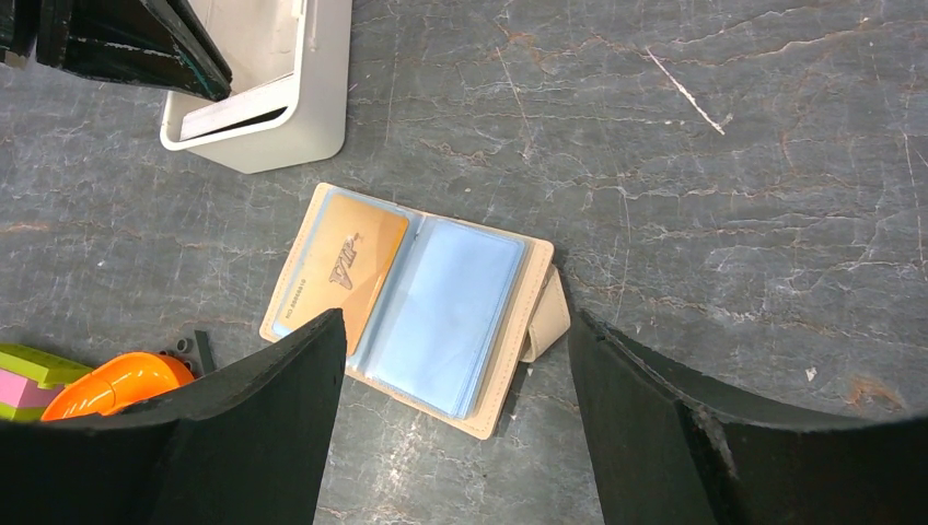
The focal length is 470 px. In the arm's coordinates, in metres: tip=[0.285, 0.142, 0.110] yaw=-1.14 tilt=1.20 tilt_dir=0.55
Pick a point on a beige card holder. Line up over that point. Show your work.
Beige card holder: pixel (536, 317)
Going straight down, the gripper lands at: (513, 348)
Offset right in the picture: about 0.012 m
Offset up in the picture: about 0.014 m
Picture right, in the arm's axes = (cos(yaw), sin(yaw)) = (cos(-1.14), sin(-1.14)) = (0.418, -0.909)
Picture up, in the arm's axes = (-sin(yaw), cos(yaw)) = (0.909, 0.418)
Move = offset right * picture right + offset up * picture up = 0.012 * (0.418, -0.909) + 0.014 * (0.909, 0.418) = (0.018, -0.005) m
Target = tip + move = (0.285, 0.142) + (0.018, -0.005) = (0.303, 0.137) m
Length of the move = sqrt(0.018^2 + (-0.005)^2) = 0.019 m
Lined up before moving (within 0.02 m)? 0.019 < 0.02, so yes
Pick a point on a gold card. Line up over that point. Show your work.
Gold card: pixel (339, 278)
Going straight down, the gripper lands at: (513, 348)
Offset right in the picture: about -0.102 m
Offset up in the picture: about 0.044 m
Picture right, in the arm's axes = (cos(yaw), sin(yaw)) = (cos(-1.14), sin(-1.14)) = (0.418, -0.909)
Picture up, in the arm's axes = (-sin(yaw), cos(yaw)) = (0.909, 0.418)
Move = offset right * picture right + offset up * picture up = -0.102 * (0.418, -0.909) + 0.044 * (0.909, 0.418) = (-0.003, 0.111) m
Target = tip + move = (0.285, 0.142) + (-0.003, 0.111) = (0.282, 0.253) m
Length of the move = sqrt((-0.003)^2 + 0.111^2) = 0.111 m
Lined up before moving (within 0.02 m)? 0.111 >= 0.02, so no
